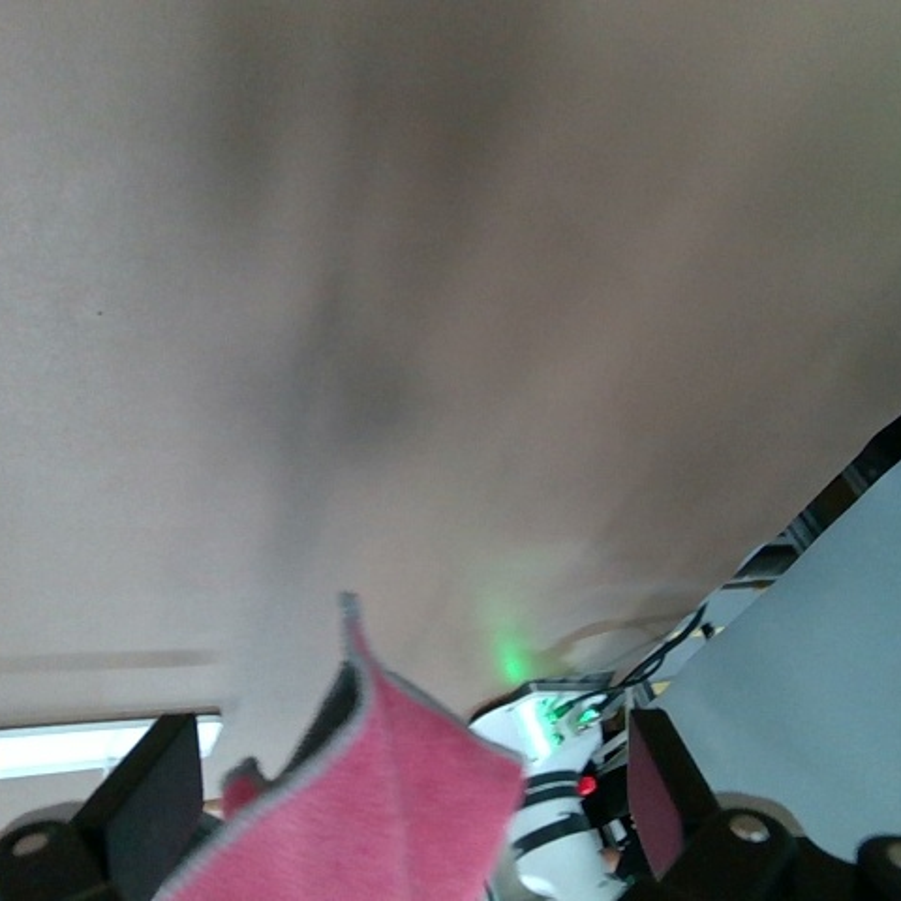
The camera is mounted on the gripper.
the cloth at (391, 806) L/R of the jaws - left
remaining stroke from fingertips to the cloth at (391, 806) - 2.8 inches
